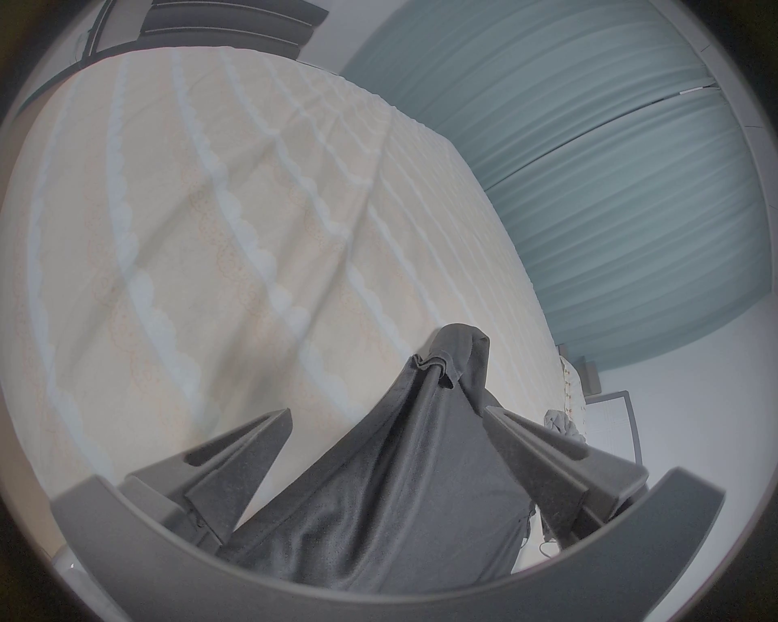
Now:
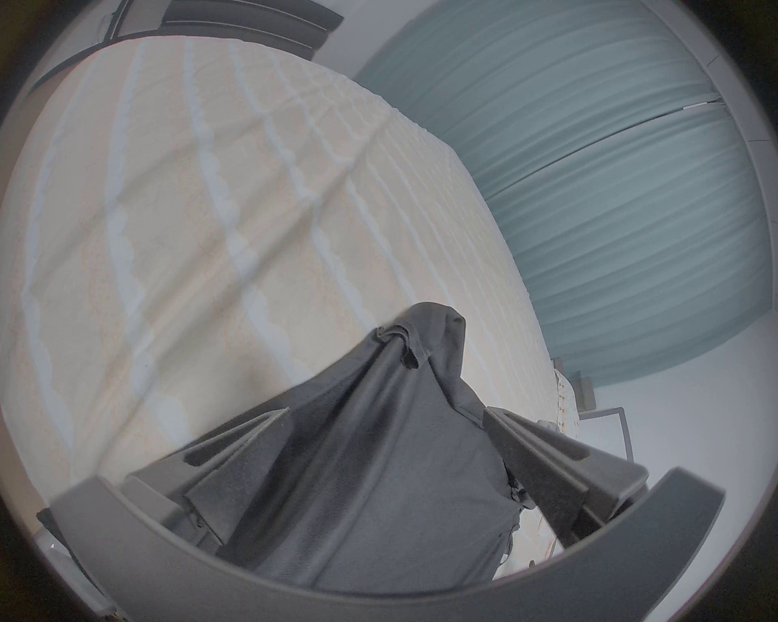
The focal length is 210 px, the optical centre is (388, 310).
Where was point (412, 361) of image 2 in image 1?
[447, 382]
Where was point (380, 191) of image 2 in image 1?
[397, 209]
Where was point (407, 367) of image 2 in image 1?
[441, 387]
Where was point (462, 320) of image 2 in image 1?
[487, 339]
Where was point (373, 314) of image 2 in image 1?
[409, 343]
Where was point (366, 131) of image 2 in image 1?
[374, 142]
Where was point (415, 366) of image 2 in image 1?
[449, 386]
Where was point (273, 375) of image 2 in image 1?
[337, 420]
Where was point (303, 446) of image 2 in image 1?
[368, 474]
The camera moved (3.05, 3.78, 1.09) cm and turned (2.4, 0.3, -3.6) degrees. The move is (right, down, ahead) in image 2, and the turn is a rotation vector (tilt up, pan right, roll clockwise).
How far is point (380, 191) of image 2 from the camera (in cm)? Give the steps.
Same point in image 1: (397, 209)
Lens distortion: too large to triangulate
Depth ≈ 26.0 cm
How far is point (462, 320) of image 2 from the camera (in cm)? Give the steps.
Same point in image 1: (487, 339)
Lens distortion: small
Without the rotation = (487, 339) rotated by (-2.4, -0.3, 3.6) degrees = (484, 354)
Shift in y = 354 - 320 = 34 px
Pixels from centre = 354 - 310 = 44 px
Depth = (focal length × move down - pixels from centre × move ahead) / shift = (210 × 3.78 - 44 × 1.09) / 34 = (793.8 - 47.96) / 34 = 745.84 / 34 = 21.9 cm
